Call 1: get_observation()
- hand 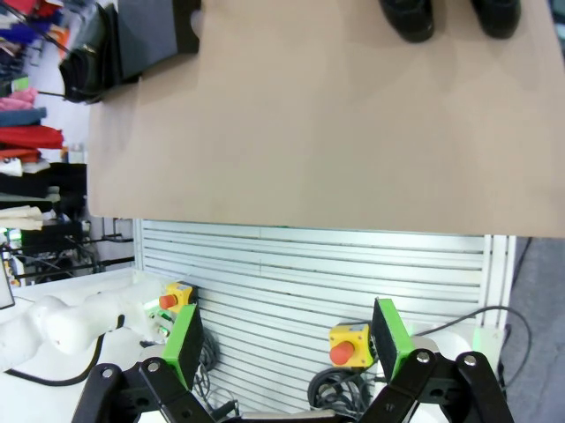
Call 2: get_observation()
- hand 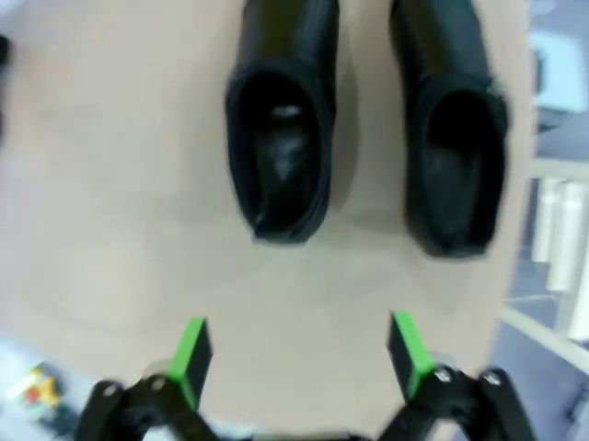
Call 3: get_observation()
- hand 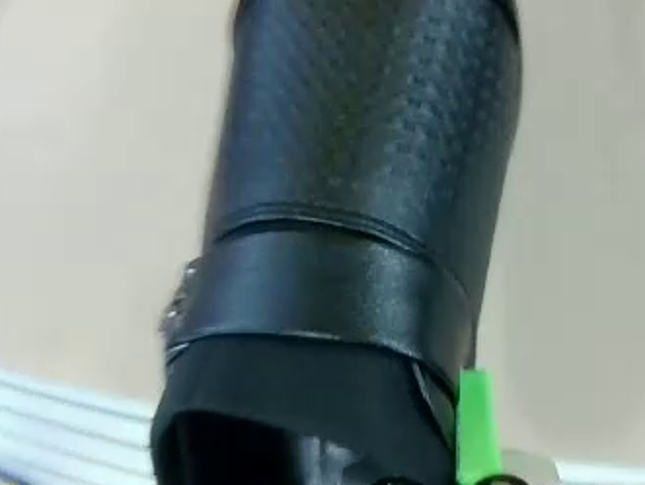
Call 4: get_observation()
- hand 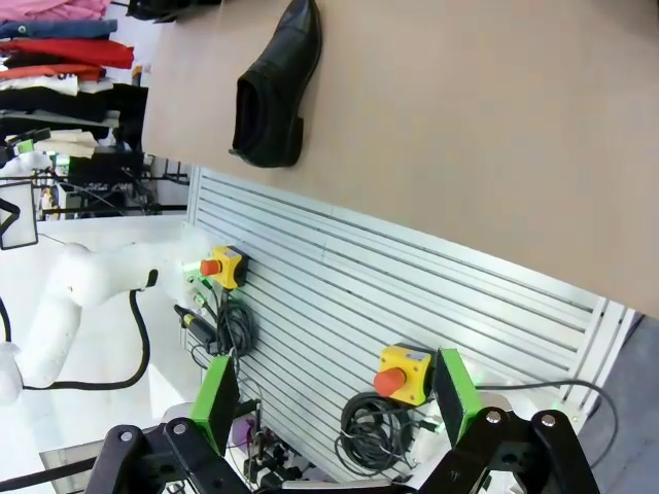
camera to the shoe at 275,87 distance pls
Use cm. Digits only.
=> 46.0
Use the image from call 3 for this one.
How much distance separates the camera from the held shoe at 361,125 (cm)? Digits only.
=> 14.0
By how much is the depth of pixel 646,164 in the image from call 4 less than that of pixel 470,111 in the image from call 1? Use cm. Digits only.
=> 11.0
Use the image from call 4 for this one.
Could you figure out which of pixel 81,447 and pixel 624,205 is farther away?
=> pixel 81,447
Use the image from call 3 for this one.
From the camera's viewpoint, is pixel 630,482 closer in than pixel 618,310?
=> nope
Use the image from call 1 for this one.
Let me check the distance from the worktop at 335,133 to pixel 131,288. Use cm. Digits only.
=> 74.1
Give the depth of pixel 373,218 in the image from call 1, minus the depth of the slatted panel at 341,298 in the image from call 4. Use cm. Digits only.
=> -24.1
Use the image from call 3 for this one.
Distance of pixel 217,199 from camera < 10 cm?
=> nope
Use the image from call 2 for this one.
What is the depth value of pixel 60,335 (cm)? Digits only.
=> 40.5
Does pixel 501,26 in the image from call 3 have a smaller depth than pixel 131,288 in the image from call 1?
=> yep
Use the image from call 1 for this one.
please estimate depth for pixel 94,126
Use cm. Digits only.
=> 86.9
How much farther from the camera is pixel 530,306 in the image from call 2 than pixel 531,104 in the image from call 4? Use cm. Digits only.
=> 84.2
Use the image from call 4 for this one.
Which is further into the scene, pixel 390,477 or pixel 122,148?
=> pixel 122,148
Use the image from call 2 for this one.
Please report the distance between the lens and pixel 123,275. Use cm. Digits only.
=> 35.4
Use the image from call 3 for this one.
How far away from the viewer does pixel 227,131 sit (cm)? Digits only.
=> 15.7
